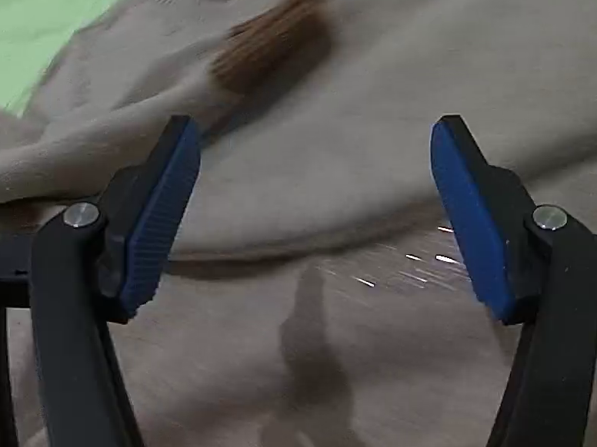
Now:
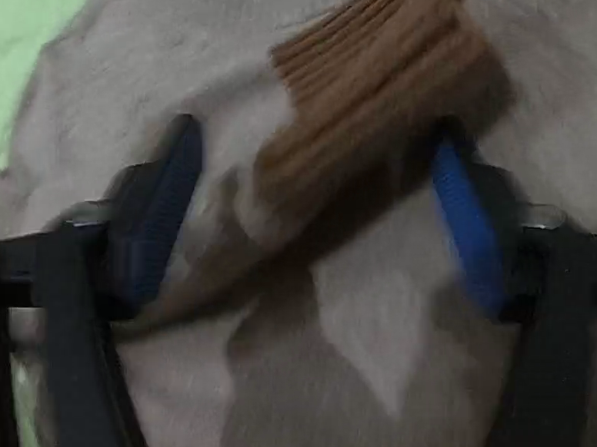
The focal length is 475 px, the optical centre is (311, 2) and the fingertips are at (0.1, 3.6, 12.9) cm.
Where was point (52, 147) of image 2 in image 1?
[71, 96]
